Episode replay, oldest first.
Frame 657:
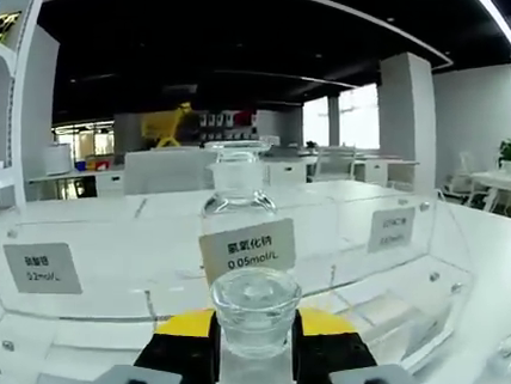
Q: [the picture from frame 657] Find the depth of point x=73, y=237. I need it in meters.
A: 0.10
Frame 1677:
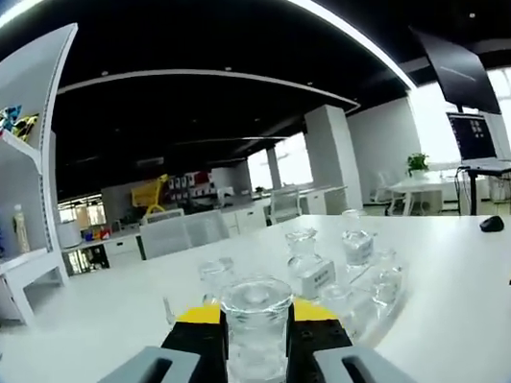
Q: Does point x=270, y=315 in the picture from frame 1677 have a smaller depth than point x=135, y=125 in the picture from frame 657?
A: yes
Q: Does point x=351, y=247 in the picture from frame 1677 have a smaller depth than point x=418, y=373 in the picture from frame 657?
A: no
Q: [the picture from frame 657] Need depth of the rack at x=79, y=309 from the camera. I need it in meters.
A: 0.10
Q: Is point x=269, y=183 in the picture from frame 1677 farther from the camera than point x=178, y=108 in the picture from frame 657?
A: yes
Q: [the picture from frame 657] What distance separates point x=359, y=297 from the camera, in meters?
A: 0.14
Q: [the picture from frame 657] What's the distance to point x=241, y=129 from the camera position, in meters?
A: 5.36
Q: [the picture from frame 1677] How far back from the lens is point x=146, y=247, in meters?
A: 0.82
